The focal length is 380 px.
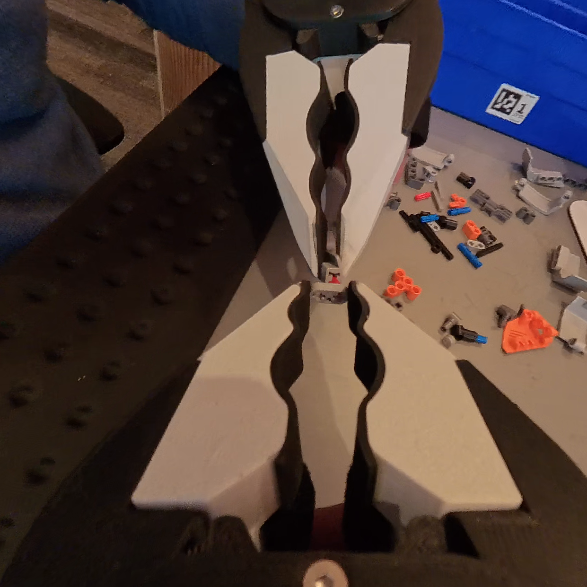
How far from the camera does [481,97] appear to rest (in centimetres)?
39.1

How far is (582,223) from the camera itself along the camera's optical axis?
1.115ft

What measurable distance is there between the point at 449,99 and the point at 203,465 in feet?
1.465

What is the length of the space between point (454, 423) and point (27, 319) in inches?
7.21

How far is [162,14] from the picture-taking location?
0.333 m

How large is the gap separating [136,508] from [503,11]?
1.423 ft

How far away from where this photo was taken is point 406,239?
287mm

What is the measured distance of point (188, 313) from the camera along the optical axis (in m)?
0.197

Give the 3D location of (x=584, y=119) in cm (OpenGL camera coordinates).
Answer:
(29.7, 17.4, -37.3)

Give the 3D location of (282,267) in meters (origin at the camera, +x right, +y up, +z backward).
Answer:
(-0.005, 0.015, -0.249)

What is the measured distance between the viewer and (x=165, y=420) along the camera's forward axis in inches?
3.08

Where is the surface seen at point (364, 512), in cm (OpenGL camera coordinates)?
(3.4, -10.4, -17.0)

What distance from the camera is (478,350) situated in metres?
0.239

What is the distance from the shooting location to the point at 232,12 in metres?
0.291

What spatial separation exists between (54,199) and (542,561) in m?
0.279

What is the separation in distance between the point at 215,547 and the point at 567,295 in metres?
0.328

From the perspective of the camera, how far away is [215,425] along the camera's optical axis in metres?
0.076

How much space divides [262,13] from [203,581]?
8.55 inches
